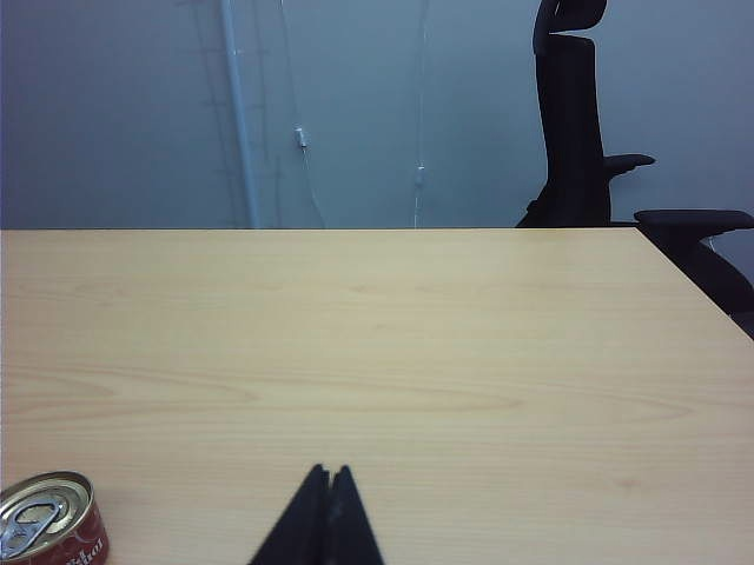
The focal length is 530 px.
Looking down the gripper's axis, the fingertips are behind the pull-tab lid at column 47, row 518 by 3.7 in.
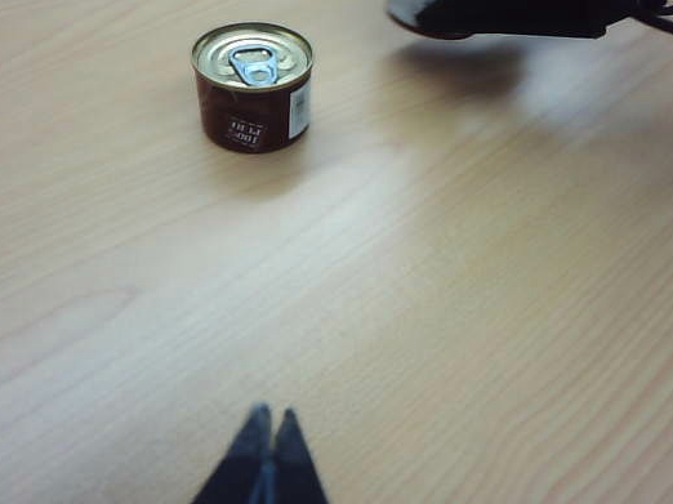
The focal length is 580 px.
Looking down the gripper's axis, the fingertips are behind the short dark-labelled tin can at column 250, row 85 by 6.9 in.
